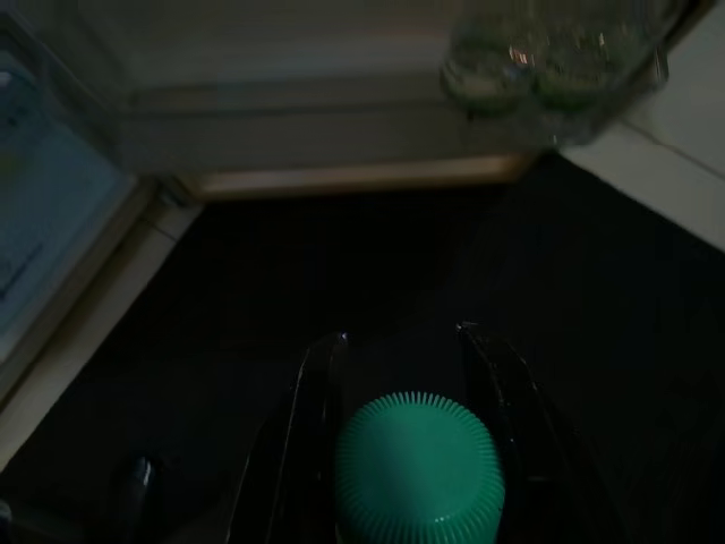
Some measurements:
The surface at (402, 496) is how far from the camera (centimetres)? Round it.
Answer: 7 centimetres from the camera.
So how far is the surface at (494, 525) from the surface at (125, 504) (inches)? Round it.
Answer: About 28 inches.
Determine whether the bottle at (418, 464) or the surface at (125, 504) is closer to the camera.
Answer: It looks like the bottle at (418, 464) is nearer.
